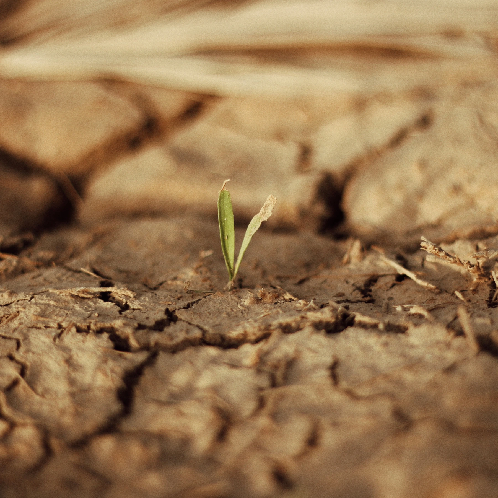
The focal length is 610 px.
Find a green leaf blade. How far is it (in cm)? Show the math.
Location: (226, 228)
Edge pixels: (223, 183), (230, 279)
Size in the image = √((230 - 223)² + (279 - 183)²) = 96 px
Physical size ≈ 2.9 cm
Depth = focal length · physical size / size in the image = 610 · 2.9 / 96 = 18.4 cm
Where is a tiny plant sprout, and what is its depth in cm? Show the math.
Location: (231, 229)
Edge pixels: (228, 286), (229, 179)
Size in the image = √((229 - 228)² + (286 - 179)²) = 107 px
Physical size ≈ 3.1 cm
Depth = focal length · physical size / size in the image = 610 · 3.1 / 107 = 17.7 cm
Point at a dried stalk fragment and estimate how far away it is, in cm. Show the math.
Location: (409, 274)
Edge pixels: (380, 256), (439, 292)
Size in the image = √((439 - 380)² + (292 - 256)²) = 69 px
Physical size ≈ 2.0 cm
Depth = focal length · physical size / size in the image = 610 · 2.0 / 69 = 17.7 cm
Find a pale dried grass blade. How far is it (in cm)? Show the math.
Location: (254, 227)
Edge pixels: (233, 278), (272, 196)
Size in the image = √((272 - 233)² + (278 - 196)²) = 91 px
Physical size ≈ 2.6 cm
Depth = focal length · physical size / size in the image = 610 · 2.6 / 91 = 17.4 cm
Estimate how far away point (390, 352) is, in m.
0.15
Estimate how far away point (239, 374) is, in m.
0.15
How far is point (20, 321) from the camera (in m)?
0.17
